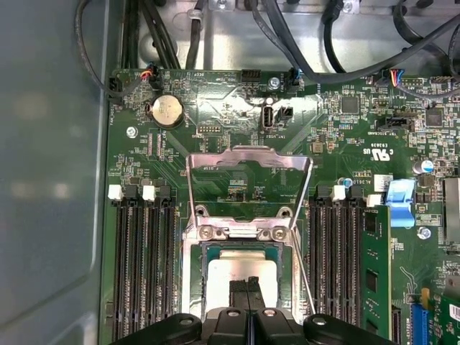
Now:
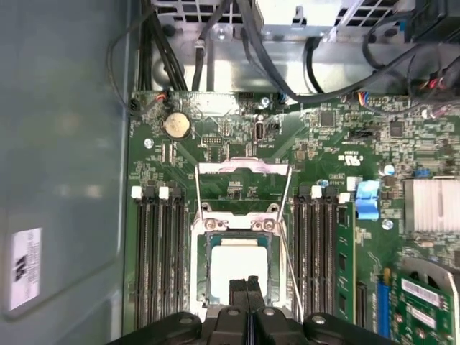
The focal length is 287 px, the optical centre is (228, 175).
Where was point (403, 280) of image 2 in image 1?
[451, 306]
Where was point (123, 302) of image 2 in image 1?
[99, 328]
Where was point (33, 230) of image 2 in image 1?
out of view
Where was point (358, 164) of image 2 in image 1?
[387, 159]
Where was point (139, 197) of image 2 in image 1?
[118, 198]
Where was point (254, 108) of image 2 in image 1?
[261, 91]
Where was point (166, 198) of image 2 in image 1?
[152, 199]
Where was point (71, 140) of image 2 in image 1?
[13, 119]
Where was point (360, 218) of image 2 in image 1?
[391, 225]
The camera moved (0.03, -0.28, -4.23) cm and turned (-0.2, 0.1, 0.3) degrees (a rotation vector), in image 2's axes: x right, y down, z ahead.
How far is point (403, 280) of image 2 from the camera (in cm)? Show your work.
Match in image 1: (451, 306)
Lens distortion: small
Corrected for the turn = (451, 306) rotated by (0.2, -0.1, -0.3) degrees = (451, 303)
Shift in x = 451 - 403 = 48 px
Pixels from centre = 451 - 228 = 223 px
Depth = (focal length * move right - pixels from centre * move ahead) / shift = (287 * 0.03 - 223 * (-4.23)) / 48 = (8.61 - (-943.29)) / 48 = 951.9 / 48 = 19.8 cm
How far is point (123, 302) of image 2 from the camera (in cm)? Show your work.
Match in image 1: (99, 328)
Lens distortion: small
Corrected for the turn = (99, 328) rotated by (0.2, -0.1, -0.3) degrees = (99, 328)
Shift in y = 328 - 302 = 26 px
Pixels from centre = 328 - 175 = 153 px
Depth = (focal length * move down - pixels from centre * move ahead) / shift = (287 * (-0.28) - 153 * (-4.23)) / 26 = (-80.36 - (-647.19)) / 26 = 566.83 / 26 = 21.8 cm
